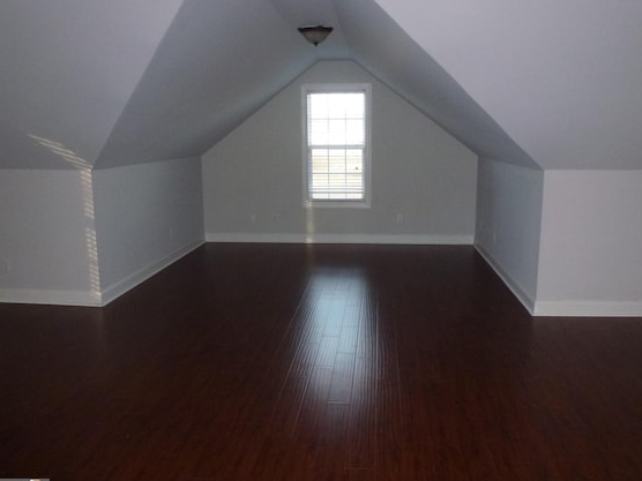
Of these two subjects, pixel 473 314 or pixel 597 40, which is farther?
pixel 473 314

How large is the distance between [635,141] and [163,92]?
3293mm

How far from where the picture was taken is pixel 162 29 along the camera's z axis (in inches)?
117

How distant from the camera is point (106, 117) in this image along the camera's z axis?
3.64 meters

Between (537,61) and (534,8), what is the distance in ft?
1.20

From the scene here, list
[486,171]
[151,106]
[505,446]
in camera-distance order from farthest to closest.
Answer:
[486,171], [151,106], [505,446]

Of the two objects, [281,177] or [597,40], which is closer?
[597,40]

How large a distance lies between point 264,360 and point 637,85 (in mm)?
2790

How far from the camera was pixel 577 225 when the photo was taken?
4111mm

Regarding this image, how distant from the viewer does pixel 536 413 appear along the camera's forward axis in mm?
2822

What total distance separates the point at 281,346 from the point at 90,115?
2038 millimetres

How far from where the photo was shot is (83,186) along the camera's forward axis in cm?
444

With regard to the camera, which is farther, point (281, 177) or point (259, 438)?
point (281, 177)

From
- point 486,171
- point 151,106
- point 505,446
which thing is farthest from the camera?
point 486,171

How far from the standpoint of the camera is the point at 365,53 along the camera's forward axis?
5141 millimetres

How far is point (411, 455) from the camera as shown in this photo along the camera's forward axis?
97.5 inches

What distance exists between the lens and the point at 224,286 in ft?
17.2

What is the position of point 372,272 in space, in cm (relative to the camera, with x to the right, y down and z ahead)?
(55, 34, 567)

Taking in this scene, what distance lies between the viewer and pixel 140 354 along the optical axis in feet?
12.0

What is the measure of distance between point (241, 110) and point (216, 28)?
2.70 m

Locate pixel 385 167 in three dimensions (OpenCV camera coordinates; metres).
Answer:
(0.84, -0.96, 6.97)

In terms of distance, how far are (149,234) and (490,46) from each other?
3934 mm

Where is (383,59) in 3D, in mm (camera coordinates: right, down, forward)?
(548, -1577, 4595)
